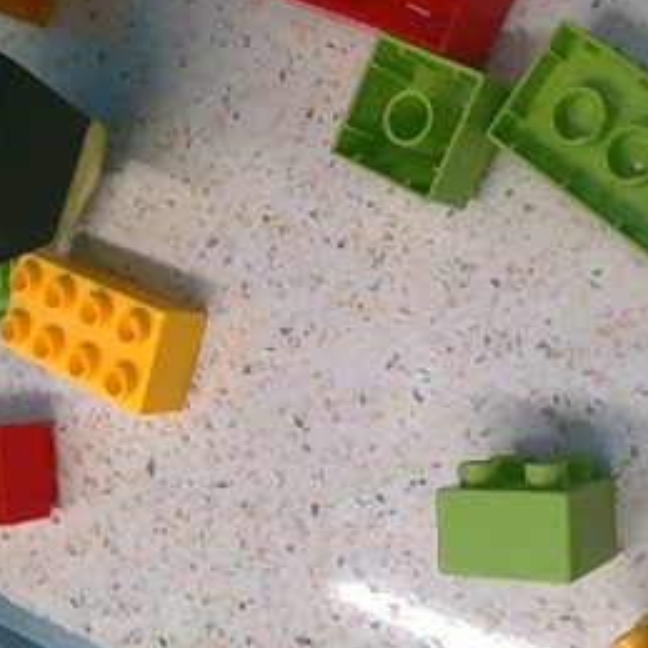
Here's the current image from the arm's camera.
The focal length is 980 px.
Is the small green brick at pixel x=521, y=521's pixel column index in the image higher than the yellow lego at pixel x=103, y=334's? Yes
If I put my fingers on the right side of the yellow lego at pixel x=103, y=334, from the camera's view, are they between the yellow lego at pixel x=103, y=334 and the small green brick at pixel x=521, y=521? Yes
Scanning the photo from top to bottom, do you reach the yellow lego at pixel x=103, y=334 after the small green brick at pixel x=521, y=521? No
